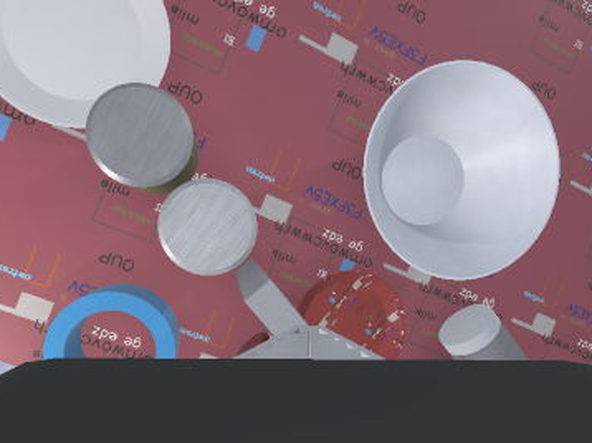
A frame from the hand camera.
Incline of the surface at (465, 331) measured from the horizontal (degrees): 89 degrees
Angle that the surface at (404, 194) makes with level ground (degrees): 0 degrees
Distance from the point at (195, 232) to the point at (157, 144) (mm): 68 mm
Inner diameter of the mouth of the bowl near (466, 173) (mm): 188 mm
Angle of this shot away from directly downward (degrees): 10 degrees
